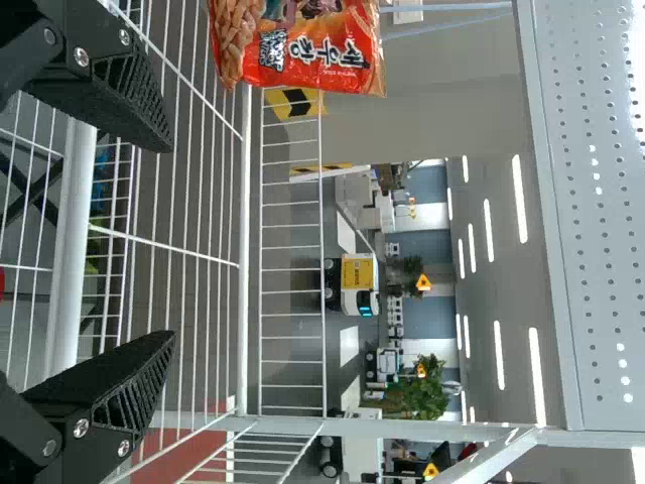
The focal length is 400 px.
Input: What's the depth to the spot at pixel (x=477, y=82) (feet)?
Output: approx. 5.0 ft
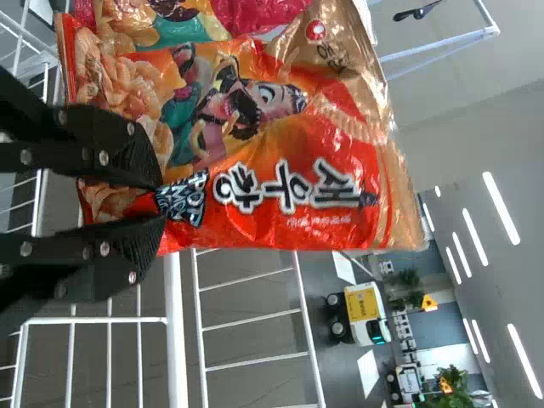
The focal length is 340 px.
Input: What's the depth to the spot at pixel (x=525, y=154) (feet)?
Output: approx. 5.4 ft
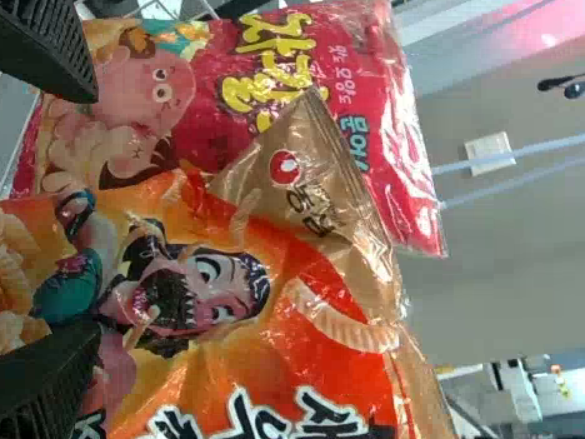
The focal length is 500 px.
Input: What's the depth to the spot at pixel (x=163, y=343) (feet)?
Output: approx. 0.6 ft
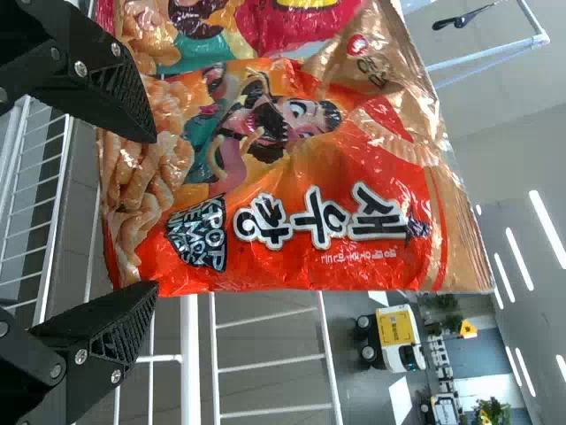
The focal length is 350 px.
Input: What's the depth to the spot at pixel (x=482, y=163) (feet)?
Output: approx. 4.6 ft
